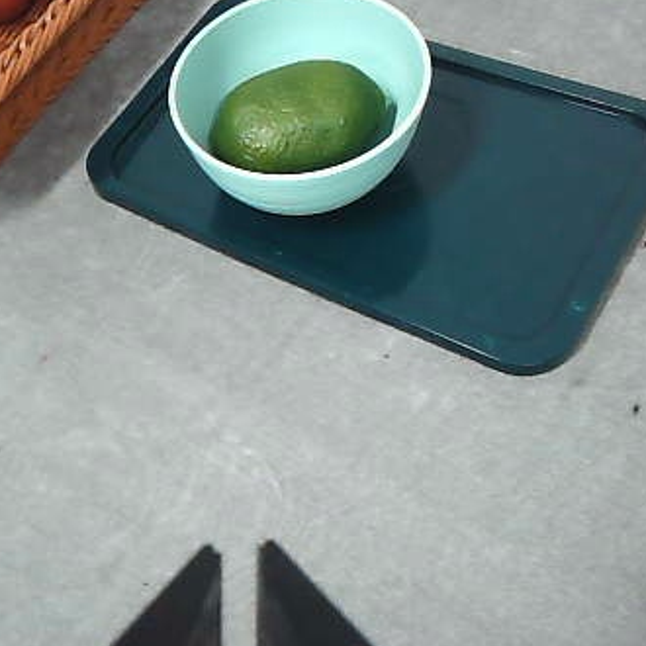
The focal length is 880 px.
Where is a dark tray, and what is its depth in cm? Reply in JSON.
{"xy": [533, 188], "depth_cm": 42.1}
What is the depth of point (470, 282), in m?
0.40
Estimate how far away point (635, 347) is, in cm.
37.6
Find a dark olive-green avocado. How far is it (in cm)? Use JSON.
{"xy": [298, 114], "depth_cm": 39.9}
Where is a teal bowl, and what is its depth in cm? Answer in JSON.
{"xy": [394, 65], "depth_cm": 41.5}
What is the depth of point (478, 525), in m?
0.35
